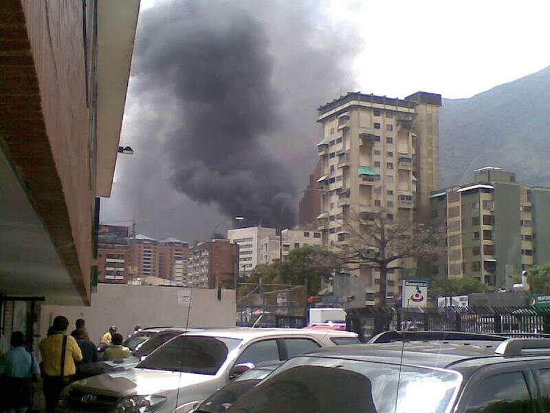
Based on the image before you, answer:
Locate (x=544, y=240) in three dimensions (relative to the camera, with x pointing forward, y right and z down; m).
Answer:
(42.84, 15.77, 1.99)

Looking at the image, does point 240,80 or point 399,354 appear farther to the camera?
point 240,80

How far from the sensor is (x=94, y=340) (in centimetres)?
2292

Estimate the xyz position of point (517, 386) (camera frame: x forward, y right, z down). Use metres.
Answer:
(3.53, 1.17, 0.87)

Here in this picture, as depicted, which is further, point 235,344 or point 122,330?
point 122,330

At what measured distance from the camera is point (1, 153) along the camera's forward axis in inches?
110

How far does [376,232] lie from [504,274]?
716 cm

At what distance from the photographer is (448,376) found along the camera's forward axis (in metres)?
3.33

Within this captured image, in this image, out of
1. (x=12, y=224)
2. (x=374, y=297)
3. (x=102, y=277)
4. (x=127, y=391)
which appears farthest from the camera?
(x=374, y=297)

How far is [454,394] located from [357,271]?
37934 mm

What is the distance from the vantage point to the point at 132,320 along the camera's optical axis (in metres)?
23.0

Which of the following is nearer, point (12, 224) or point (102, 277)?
point (12, 224)

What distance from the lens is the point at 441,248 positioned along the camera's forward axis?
41.4 meters

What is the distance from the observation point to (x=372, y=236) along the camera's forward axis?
39.5 meters

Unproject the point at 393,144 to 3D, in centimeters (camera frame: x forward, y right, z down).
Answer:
(4312, 700, -367)

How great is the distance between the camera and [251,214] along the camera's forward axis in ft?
202

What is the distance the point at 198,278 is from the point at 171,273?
26.8ft

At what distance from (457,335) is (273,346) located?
2.89m

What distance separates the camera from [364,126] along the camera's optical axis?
42438mm

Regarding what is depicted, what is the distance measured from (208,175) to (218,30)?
36.0ft

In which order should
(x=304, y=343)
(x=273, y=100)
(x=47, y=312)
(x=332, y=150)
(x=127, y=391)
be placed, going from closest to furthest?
1. (x=127, y=391)
2. (x=304, y=343)
3. (x=47, y=312)
4. (x=332, y=150)
5. (x=273, y=100)

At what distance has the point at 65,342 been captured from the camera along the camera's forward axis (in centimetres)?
840

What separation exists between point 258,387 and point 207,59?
5214 cm
